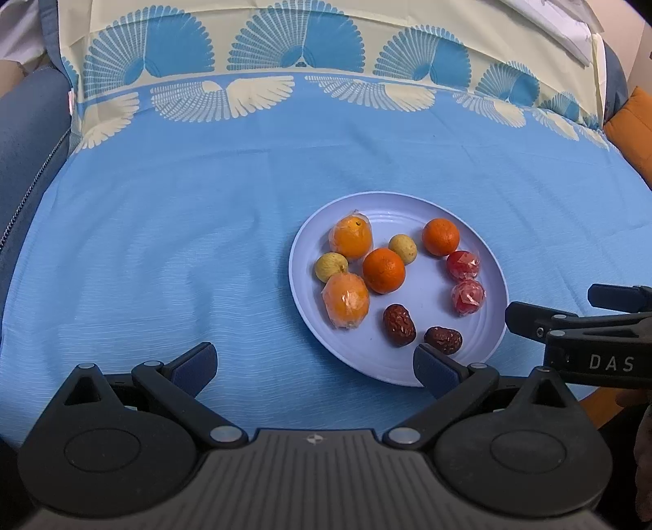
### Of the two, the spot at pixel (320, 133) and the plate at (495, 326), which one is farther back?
The spot at pixel (320, 133).

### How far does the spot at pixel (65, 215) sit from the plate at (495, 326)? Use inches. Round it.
20 inches.

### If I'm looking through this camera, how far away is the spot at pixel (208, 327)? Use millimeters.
230 millimeters.

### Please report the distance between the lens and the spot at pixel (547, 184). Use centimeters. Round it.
40 centimeters.

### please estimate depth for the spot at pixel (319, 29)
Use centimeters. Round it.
45 centimeters.

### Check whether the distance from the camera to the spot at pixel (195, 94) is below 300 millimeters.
Nope.

